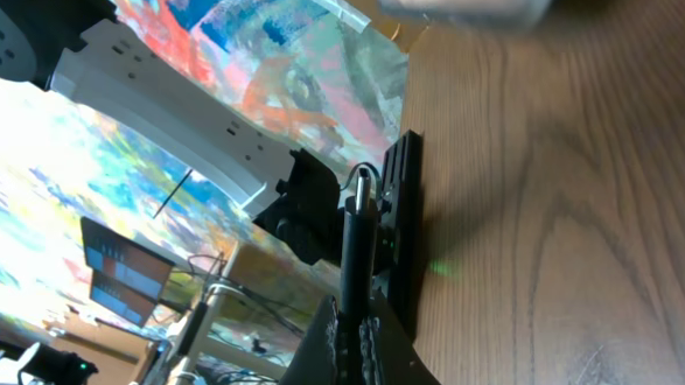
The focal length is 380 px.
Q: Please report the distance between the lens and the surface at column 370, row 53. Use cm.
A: The surface at column 370, row 53 lies at roughly 85.6 centimeters from the camera.
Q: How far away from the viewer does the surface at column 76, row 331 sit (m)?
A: The distance between the lens and the surface at column 76, row 331 is 3.574 meters.
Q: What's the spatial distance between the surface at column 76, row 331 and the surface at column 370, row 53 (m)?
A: distance from the surface at column 76, row 331 to the surface at column 370, row 53 is roughly 4.100 meters
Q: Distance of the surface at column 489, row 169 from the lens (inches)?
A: From the viewpoint of this photo, the surface at column 489, row 169 is 14.6 inches away.
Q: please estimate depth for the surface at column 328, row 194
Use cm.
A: The estimated depth of the surface at column 328, row 194 from the camera is 38.6 centimeters.
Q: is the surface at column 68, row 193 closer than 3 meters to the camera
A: Yes
